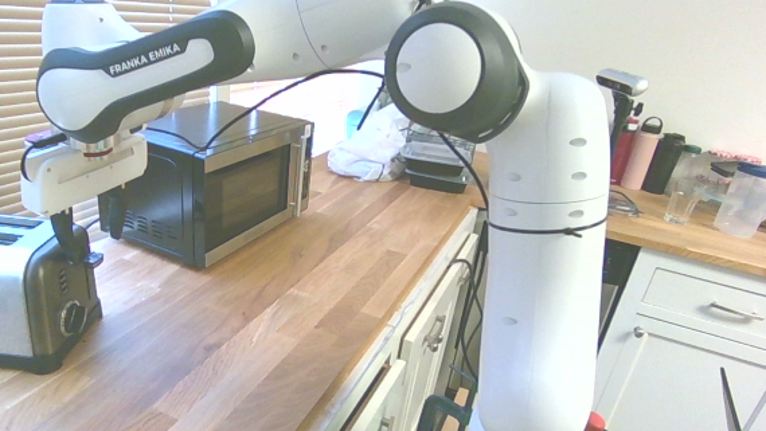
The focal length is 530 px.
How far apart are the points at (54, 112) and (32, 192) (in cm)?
15.7
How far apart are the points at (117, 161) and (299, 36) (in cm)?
39.4
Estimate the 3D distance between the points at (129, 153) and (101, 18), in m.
0.215
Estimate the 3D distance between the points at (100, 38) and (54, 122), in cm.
13.3
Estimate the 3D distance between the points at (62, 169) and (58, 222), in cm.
8.6
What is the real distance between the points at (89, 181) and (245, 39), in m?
0.360
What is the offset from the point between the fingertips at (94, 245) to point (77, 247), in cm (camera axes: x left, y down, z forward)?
0.3, 0.5, -4.8
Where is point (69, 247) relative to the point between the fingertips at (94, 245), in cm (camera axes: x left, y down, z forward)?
1.2, 0.5, -5.5
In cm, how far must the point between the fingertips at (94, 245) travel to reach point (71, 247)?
5.8
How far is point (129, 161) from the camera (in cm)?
79.3
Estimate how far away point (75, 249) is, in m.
0.762
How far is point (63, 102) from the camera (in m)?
0.545
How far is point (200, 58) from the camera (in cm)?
50.5
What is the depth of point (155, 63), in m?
0.515
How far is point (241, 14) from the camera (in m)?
0.497
